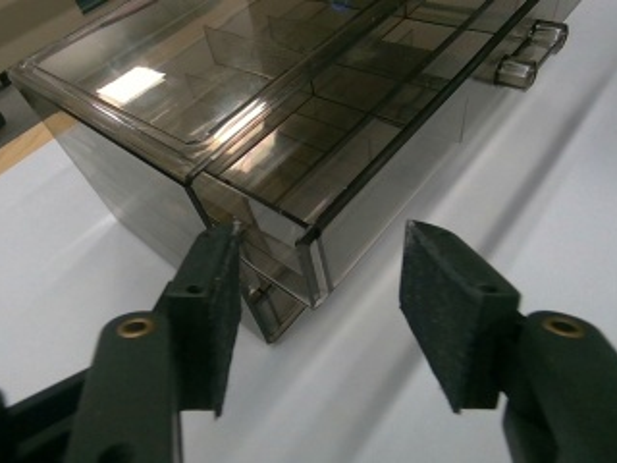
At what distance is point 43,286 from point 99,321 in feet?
0.161

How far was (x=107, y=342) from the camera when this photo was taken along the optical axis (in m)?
0.064

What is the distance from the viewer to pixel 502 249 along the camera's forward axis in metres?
0.203

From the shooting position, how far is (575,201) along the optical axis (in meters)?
0.215

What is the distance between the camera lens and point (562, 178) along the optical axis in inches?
8.87

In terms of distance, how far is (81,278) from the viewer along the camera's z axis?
0.736 ft

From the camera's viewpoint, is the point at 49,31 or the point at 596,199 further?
the point at 49,31

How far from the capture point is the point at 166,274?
0.717 feet

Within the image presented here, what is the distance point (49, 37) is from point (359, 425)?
1.389 m

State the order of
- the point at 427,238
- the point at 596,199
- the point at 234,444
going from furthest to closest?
1. the point at 596,199
2. the point at 234,444
3. the point at 427,238

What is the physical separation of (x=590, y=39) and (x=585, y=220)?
0.165m

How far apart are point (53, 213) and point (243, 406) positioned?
187 millimetres

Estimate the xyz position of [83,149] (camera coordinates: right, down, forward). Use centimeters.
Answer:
(-9.2, -3.4, 16.5)

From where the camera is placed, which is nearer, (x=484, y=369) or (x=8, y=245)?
(x=484, y=369)

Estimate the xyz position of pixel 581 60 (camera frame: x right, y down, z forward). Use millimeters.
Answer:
(177, -111, 284)

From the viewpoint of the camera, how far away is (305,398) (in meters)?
0.171

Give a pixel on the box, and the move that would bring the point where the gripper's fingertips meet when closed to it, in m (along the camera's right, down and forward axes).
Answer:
[255,116], offset (-0.016, -0.039, 0.001)

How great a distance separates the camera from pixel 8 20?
104.7cm
